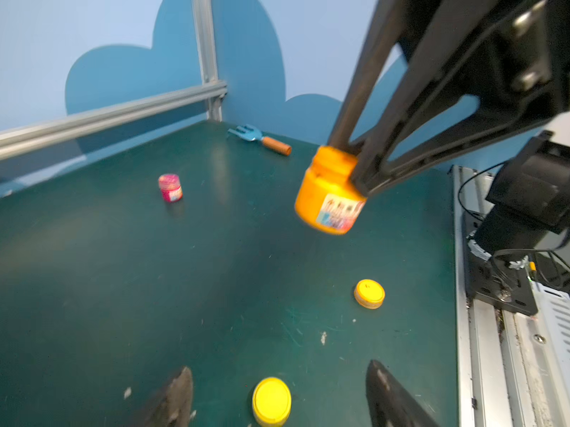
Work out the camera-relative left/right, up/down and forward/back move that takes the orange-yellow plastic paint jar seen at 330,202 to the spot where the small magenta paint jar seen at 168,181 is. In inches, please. 8.1in left, 2.6in up, 10.9in forward.
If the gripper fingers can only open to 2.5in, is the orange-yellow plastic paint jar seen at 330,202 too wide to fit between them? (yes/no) No.
